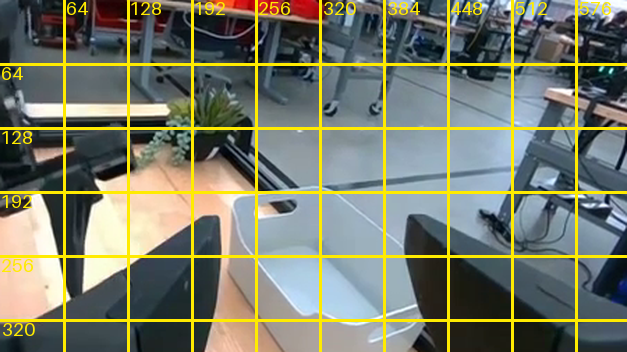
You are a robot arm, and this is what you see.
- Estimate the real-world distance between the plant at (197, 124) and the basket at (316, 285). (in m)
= 0.30
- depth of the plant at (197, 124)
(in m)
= 0.65
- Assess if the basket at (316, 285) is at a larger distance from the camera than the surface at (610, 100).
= No
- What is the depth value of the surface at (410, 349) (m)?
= 0.45
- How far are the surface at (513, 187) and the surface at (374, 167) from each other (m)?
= 0.81
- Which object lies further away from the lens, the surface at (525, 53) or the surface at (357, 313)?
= surface at (525, 53)
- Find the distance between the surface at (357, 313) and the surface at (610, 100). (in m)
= 2.36
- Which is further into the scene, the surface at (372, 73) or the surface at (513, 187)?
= surface at (372, 73)
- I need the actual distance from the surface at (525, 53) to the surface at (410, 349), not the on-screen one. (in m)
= 6.05
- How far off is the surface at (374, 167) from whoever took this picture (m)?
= 3.00
